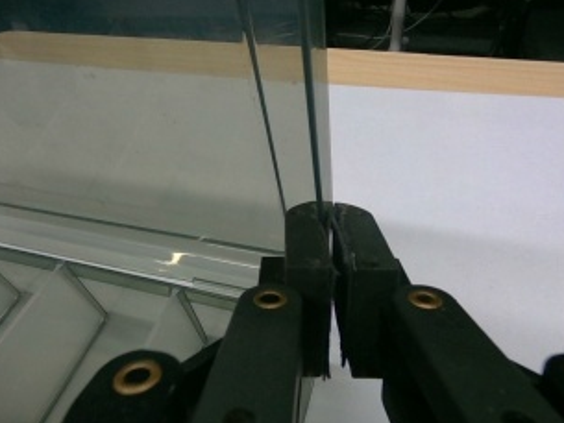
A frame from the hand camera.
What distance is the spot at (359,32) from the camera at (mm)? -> Roughly 1608 mm from the viewpoint.
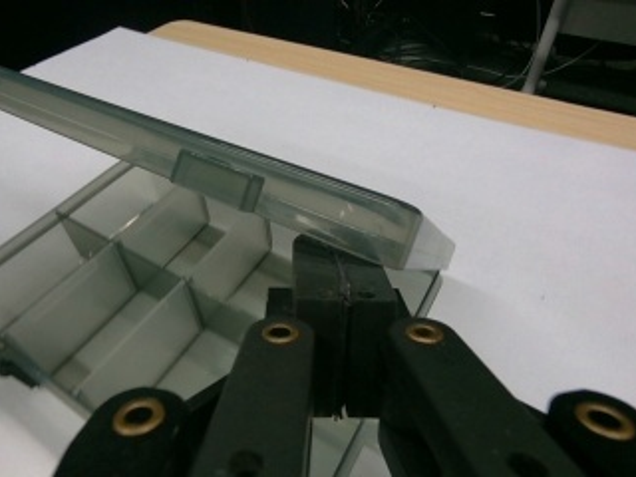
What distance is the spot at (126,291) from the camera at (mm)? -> Roughly 229 mm from the viewpoint.
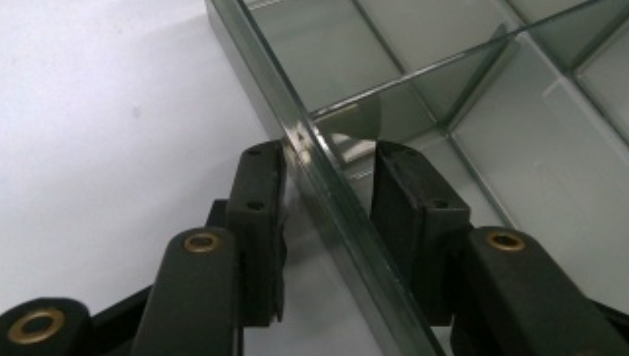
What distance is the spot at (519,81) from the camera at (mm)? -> Roughly 94 mm from the viewpoint.
